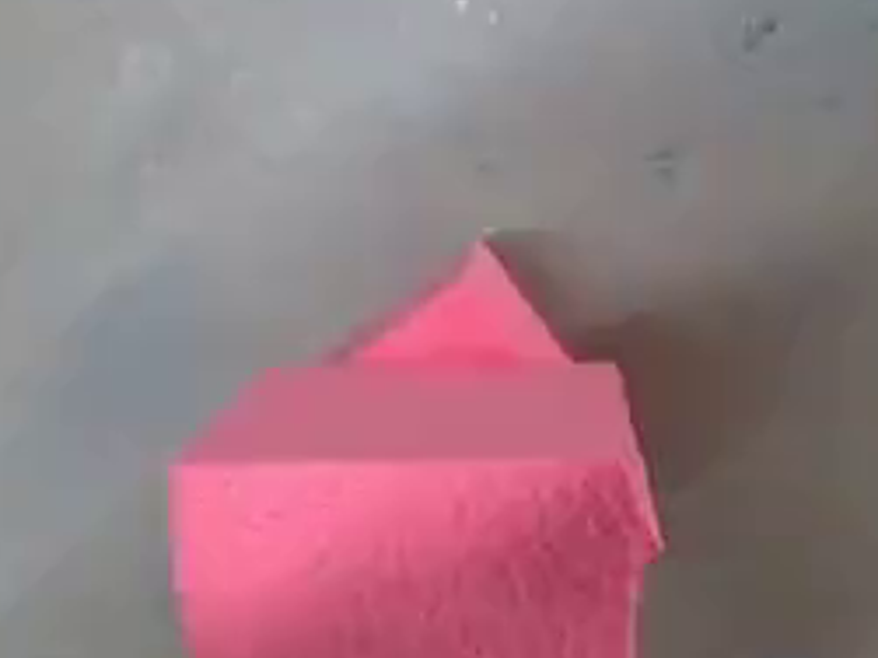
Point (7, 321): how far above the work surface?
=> 0 millimeters
